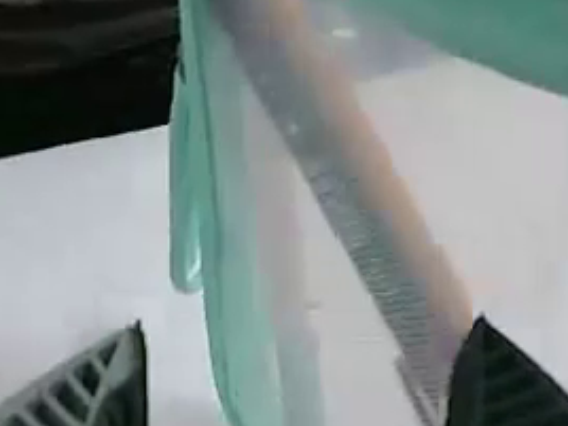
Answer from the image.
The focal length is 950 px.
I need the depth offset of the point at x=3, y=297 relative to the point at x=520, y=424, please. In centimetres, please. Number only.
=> 32.2
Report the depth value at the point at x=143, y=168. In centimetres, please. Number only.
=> 51.0
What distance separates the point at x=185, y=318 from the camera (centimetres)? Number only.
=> 41.2
